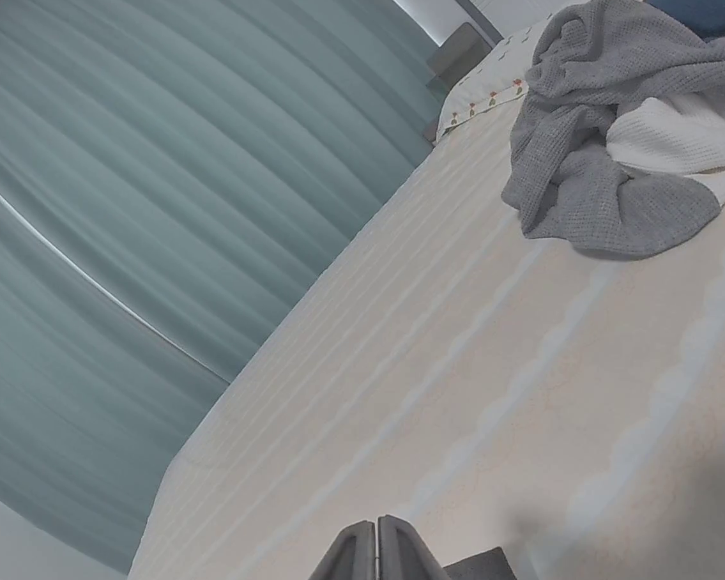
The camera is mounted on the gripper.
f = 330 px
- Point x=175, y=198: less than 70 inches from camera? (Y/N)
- Y
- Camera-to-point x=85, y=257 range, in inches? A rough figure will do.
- The camera is 43 inches from point x=85, y=257.
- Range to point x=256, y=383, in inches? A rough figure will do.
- The depth is 28 inches.
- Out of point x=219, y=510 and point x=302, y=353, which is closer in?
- Point x=219, y=510 is closest.
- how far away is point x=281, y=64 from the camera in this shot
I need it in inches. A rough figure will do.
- Its depth is about 47 inches.
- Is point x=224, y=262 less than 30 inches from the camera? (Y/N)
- N
